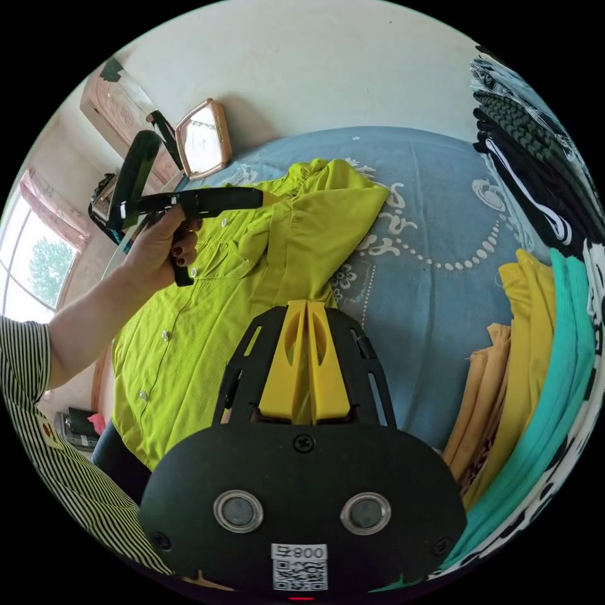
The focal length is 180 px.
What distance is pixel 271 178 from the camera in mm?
381

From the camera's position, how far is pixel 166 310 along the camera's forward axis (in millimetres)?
311

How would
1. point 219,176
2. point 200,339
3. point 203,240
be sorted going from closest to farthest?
point 200,339
point 203,240
point 219,176

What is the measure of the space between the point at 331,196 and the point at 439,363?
27.5 cm

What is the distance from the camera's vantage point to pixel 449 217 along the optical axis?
18.8 centimetres

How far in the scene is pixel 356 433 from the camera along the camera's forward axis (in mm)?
47

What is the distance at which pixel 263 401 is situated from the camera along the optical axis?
6.1cm

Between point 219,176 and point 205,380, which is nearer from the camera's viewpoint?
point 205,380

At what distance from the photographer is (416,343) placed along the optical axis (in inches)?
6.08

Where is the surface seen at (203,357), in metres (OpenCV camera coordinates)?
(-0.147, 0.071, 0.227)

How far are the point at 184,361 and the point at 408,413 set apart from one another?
12.33 inches

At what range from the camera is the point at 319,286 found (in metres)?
0.20

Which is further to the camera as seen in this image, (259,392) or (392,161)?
(392,161)

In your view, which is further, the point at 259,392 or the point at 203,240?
the point at 203,240

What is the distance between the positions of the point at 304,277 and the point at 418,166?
13.53 inches

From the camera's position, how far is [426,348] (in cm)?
14.9

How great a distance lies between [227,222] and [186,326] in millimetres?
244

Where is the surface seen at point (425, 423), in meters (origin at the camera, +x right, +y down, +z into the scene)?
(0.114, 0.109, 0.121)

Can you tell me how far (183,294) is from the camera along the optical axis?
308 mm

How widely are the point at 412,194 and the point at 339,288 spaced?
0.706 ft

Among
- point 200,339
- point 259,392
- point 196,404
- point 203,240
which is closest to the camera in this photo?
point 259,392

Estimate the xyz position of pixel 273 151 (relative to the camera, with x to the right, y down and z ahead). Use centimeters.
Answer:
(-11.2, -55.7, 47.7)
